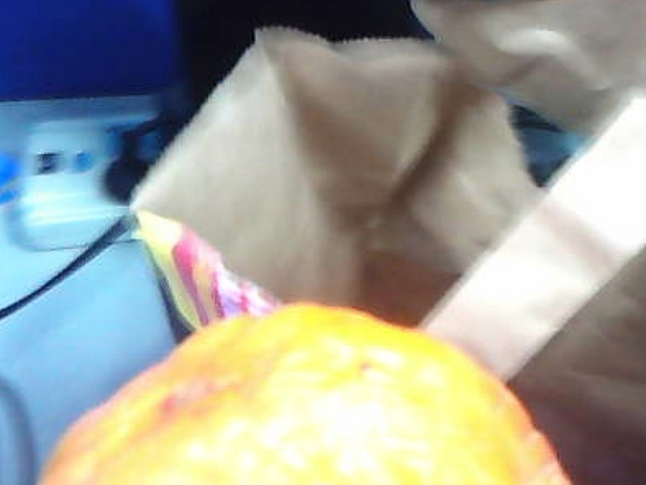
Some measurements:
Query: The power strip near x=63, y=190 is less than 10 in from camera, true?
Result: No.
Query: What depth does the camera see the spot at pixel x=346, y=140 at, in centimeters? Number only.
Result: 27.2
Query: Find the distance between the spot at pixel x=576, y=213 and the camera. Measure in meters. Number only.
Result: 0.157
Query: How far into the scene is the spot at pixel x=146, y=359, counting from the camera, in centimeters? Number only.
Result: 47.7
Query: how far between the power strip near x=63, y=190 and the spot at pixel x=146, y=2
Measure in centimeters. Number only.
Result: 15.6
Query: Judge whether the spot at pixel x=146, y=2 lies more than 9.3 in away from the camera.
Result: Yes.
